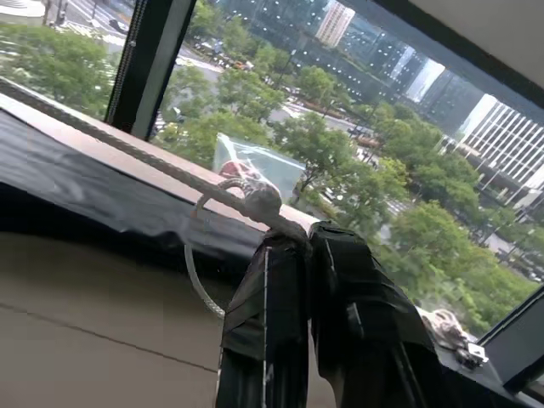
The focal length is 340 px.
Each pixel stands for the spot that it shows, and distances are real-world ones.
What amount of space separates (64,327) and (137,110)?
67.7 centimetres

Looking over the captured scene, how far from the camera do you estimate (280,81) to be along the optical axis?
90.8 centimetres

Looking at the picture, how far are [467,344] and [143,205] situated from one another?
109.8 cm

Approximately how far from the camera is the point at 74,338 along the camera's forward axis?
0.916 ft

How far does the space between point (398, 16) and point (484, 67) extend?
0.832 ft

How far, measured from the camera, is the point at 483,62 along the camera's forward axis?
0.802 m

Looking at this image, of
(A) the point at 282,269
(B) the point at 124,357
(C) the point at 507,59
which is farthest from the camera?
(C) the point at 507,59

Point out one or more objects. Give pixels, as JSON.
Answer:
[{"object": "white cord", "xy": [127, 150]}]

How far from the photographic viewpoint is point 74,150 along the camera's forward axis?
0.456m

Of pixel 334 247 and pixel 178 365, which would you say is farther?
pixel 178 365

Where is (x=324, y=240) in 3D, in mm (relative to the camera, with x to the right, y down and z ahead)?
(14, 9, 77)

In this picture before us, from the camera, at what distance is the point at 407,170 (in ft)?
3.249

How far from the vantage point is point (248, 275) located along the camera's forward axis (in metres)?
0.074

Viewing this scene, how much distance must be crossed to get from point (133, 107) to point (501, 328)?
1.495 m

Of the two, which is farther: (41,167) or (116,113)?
(116,113)

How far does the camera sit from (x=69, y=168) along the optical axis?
0.416 m

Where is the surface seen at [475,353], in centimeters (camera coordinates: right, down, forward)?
(67.4, 48.2, 105.2)

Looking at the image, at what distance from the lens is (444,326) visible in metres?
0.981
